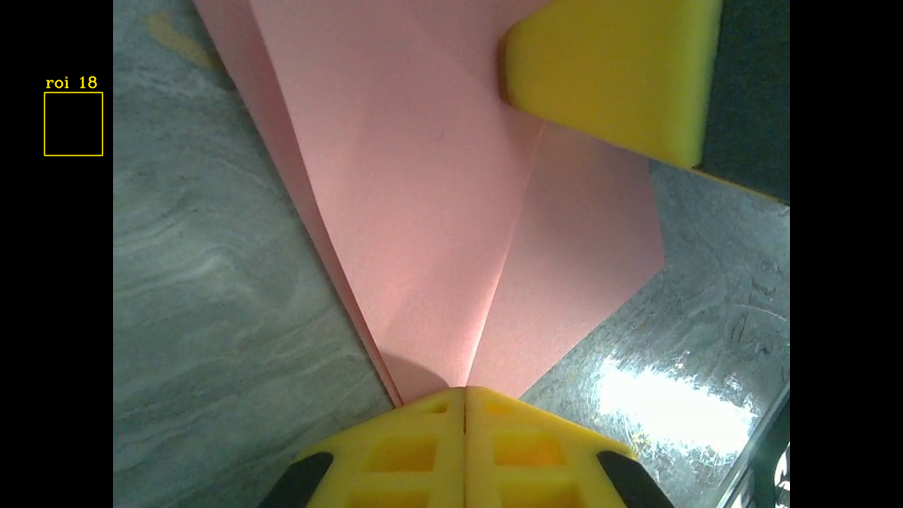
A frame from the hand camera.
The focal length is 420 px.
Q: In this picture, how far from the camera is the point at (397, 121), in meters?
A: 0.075
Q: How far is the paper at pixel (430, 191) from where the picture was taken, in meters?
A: 0.082
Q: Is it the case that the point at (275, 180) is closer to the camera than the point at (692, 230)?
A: yes
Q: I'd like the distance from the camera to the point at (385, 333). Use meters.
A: 0.080
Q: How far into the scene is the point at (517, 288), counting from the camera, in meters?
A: 0.100
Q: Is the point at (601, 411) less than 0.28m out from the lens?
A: yes
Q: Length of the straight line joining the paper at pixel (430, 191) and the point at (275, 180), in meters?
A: 0.029
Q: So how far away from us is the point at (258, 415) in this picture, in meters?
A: 0.069
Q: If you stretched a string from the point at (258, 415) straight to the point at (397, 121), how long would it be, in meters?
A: 0.056
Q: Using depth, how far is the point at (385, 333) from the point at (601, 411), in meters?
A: 0.085
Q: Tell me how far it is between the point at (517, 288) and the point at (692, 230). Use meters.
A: 0.085
